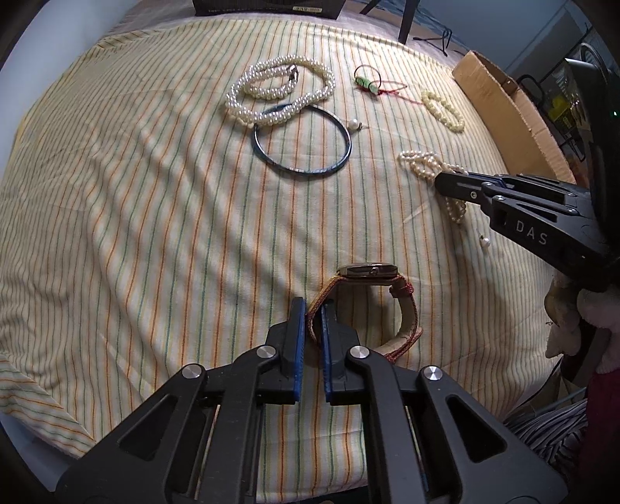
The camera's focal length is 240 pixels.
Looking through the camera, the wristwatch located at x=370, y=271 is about 11.8 cm away.
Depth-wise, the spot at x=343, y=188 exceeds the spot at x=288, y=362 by 7.9 cm.
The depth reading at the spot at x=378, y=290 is 13.5 cm.
